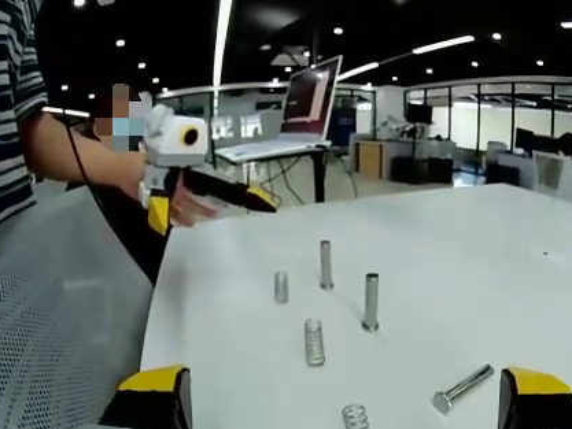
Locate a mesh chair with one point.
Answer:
(24,336)

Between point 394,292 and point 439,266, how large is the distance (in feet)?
0.332

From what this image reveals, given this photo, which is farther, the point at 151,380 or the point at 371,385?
the point at 371,385

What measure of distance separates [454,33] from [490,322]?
4925mm

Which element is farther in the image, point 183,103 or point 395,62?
point 183,103

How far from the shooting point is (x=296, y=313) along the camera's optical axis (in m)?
0.295

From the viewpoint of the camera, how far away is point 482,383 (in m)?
0.157

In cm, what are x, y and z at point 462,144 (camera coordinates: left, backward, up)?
(-323.8, -462.1, 141.7)

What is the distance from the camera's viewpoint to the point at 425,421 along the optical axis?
0.141 m

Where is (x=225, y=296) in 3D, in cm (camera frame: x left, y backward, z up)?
(7.6, -34.1, -9.8)

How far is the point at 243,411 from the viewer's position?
0.570ft

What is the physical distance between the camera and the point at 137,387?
0.254 feet

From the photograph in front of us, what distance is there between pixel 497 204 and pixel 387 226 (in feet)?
1.344

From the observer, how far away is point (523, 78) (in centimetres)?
353.2

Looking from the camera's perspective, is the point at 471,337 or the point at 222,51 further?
the point at 222,51

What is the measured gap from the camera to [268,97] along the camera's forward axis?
16.857 feet

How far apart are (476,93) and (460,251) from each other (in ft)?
18.279

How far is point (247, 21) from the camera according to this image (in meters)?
3.551
